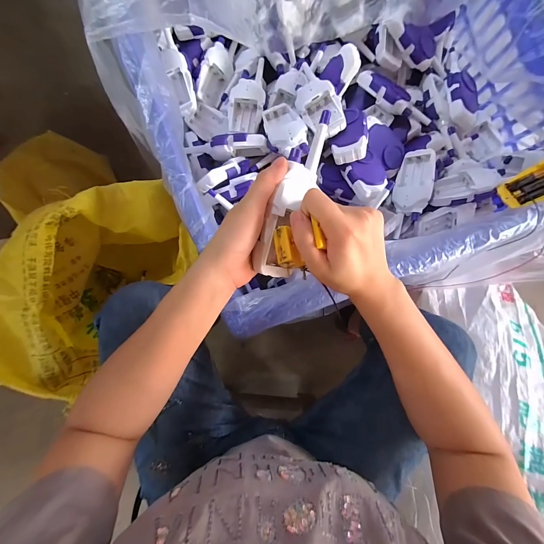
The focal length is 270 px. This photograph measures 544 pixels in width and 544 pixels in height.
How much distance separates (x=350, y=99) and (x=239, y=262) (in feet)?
1.721

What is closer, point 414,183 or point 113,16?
point 113,16

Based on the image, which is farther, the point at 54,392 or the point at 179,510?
the point at 54,392

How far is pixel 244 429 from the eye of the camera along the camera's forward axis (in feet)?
1.384

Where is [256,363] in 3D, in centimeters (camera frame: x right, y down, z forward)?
(-4.4, 25.5, 76.3)

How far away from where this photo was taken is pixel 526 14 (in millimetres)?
419

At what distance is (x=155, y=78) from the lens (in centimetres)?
38.0

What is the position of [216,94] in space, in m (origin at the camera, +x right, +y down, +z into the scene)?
(-0.111, -0.353, 0.544)

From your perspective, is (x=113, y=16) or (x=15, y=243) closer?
(x=113, y=16)

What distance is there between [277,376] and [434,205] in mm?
562

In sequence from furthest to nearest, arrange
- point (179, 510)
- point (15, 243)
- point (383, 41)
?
point (383, 41)
point (15, 243)
point (179, 510)

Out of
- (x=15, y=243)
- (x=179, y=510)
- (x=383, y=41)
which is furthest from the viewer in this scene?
(x=383, y=41)

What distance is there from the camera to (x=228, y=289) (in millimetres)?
257

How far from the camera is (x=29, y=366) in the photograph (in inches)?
15.66

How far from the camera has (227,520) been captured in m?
0.196

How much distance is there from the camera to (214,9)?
374 millimetres

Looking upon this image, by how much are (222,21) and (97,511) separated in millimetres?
576

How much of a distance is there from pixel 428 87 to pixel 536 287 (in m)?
0.746

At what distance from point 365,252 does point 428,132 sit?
451 millimetres

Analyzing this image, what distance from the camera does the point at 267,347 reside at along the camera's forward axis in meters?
0.754

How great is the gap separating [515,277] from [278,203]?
54.7 cm

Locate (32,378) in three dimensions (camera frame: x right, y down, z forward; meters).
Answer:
(-0.351, 0.156, 0.400)

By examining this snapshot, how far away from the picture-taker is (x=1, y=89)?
78.9 centimetres
